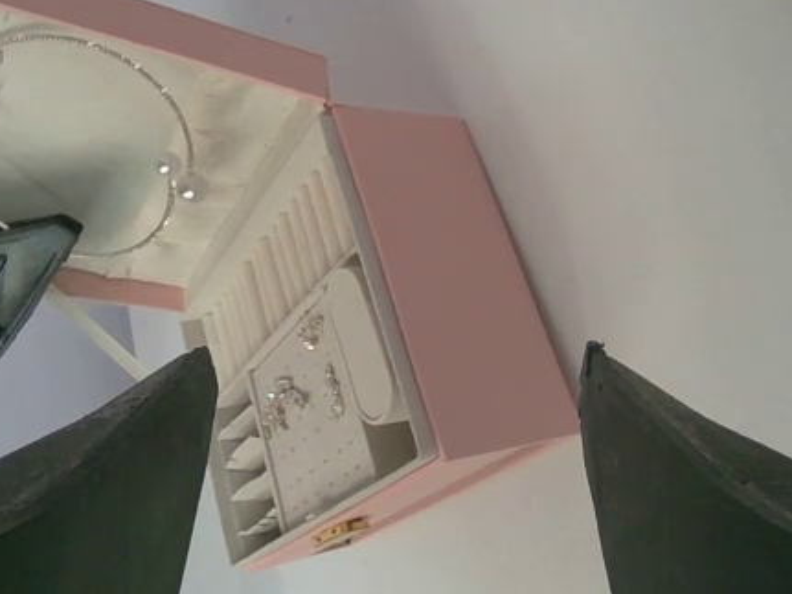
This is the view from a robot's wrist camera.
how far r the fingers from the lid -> 0.28 m.
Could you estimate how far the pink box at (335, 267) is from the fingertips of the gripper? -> 0.24 m.
